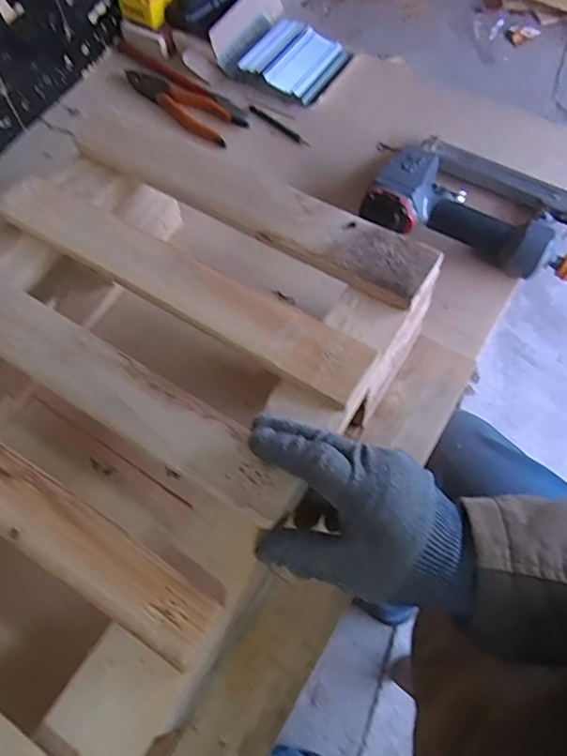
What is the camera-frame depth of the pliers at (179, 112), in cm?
69.7
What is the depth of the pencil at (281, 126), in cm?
67.9
